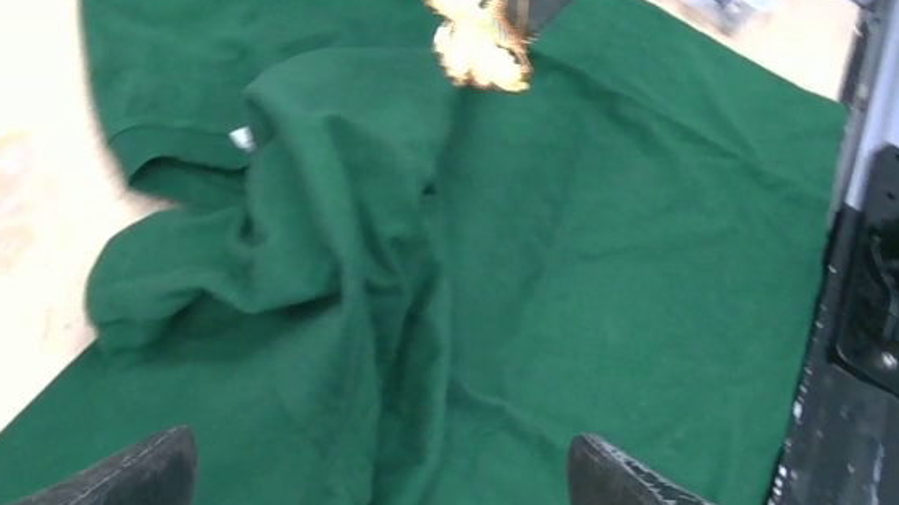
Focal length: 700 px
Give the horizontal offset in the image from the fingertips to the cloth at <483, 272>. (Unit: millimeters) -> Right by 47 mm.
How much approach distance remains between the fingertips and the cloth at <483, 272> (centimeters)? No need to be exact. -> About 21 cm.
